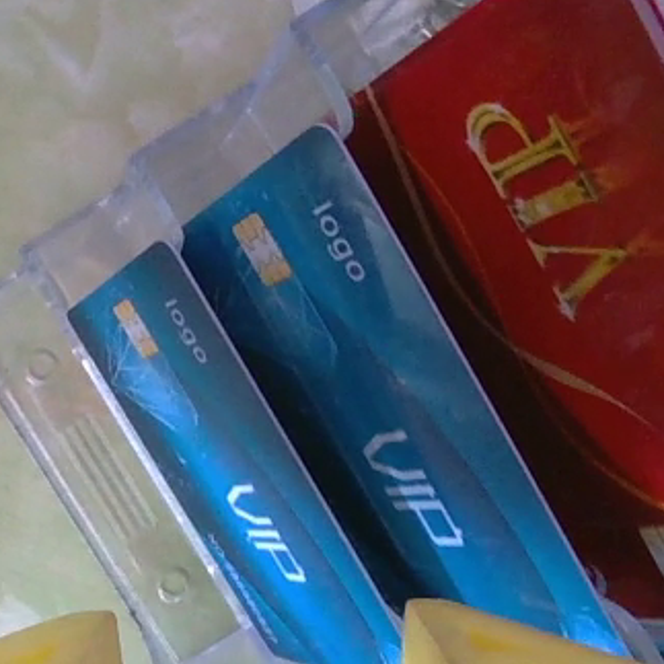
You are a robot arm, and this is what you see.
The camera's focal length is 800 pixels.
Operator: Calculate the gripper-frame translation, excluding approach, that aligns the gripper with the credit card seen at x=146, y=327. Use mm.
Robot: 19 mm to the left; 14 mm up
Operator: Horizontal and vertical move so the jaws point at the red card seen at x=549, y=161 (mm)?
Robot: 35 mm to the right; 50 mm up
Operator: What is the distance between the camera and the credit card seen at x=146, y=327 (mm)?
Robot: 139 mm
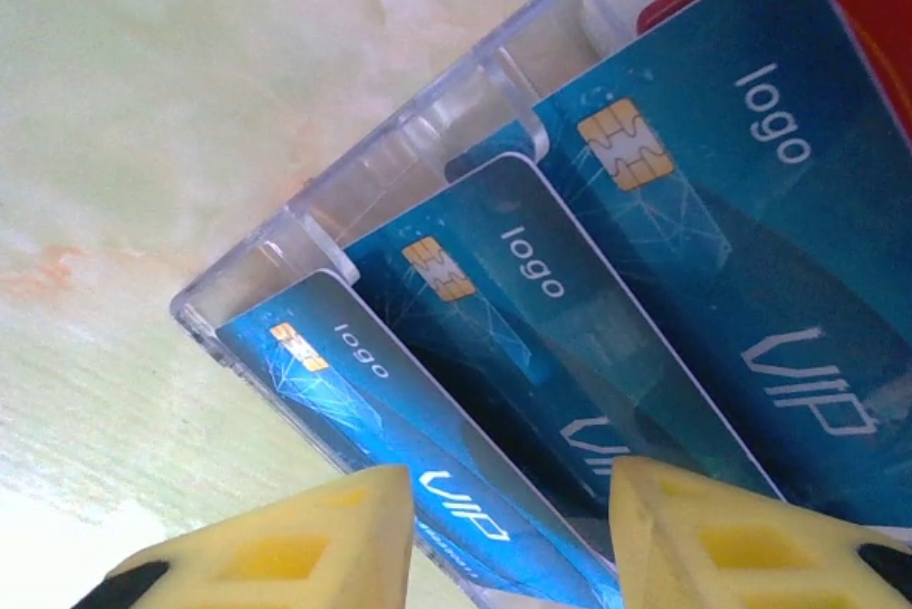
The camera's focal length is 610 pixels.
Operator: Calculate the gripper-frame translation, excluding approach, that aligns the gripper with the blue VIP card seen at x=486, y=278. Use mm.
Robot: 4 mm to the left; 32 mm up
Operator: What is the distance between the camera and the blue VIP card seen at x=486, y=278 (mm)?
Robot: 87 mm
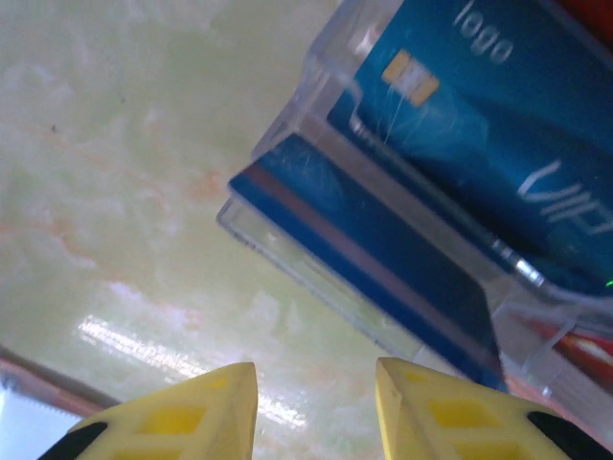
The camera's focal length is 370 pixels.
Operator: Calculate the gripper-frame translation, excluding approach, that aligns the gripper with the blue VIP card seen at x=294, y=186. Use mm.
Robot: 6 mm to the left; 42 mm up
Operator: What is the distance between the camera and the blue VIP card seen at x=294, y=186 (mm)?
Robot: 95 mm
